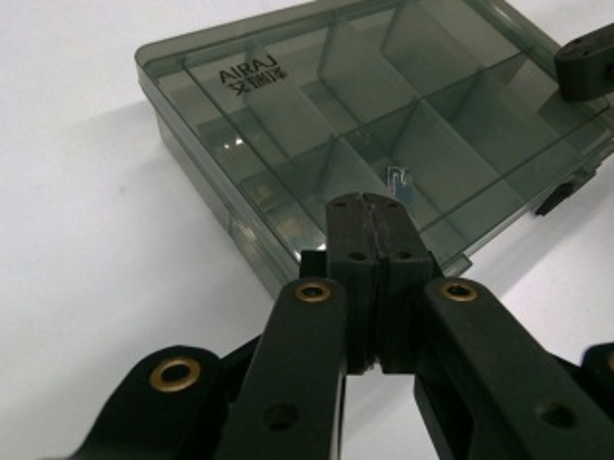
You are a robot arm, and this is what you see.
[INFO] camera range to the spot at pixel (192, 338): 16.0 centimetres
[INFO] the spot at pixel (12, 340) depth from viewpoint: 15.0 centimetres
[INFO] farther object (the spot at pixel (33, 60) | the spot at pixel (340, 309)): The spot at pixel (33, 60)
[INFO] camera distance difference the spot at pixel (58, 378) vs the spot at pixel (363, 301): 6.7 centimetres
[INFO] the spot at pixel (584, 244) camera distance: 21.4 centimetres
